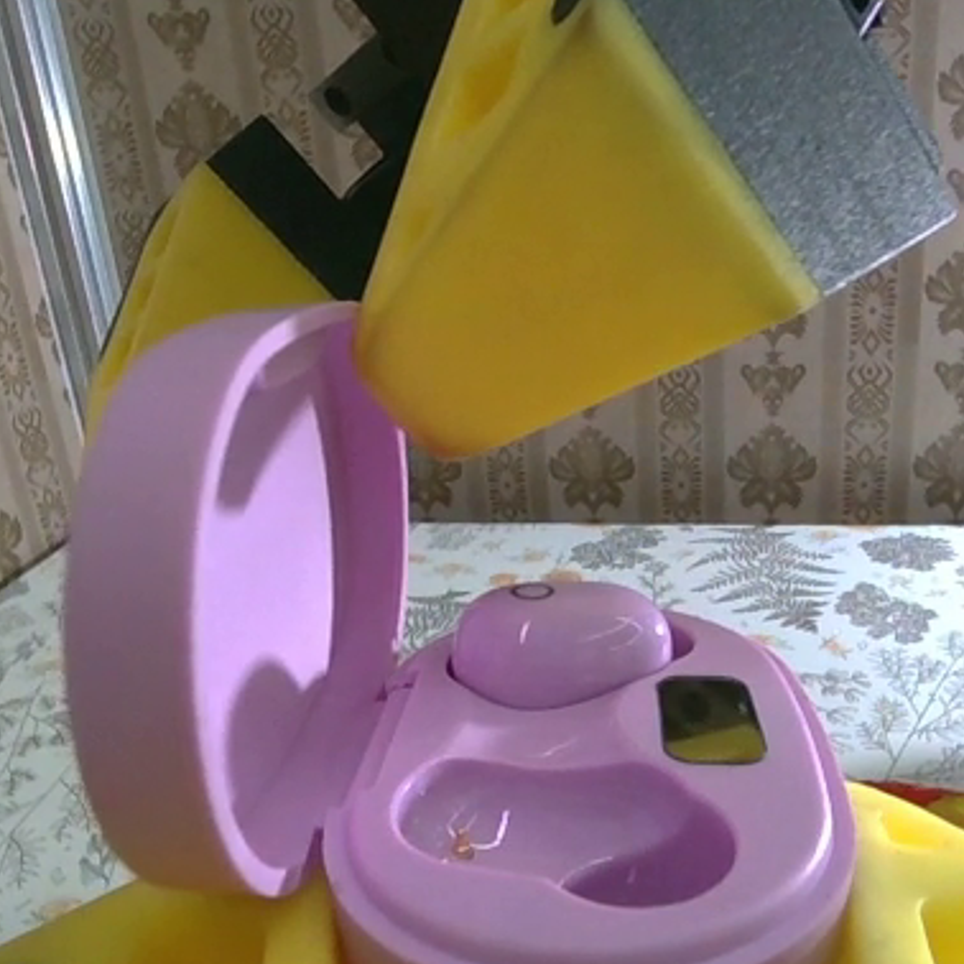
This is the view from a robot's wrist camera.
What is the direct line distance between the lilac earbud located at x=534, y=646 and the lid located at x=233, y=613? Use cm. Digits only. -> 2.7
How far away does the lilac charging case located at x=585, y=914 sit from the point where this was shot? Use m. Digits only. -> 0.060
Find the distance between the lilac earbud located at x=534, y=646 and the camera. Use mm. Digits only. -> 88
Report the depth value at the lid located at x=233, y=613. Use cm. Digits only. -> 7.1
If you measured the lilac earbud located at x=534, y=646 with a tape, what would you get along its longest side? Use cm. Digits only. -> 2.0
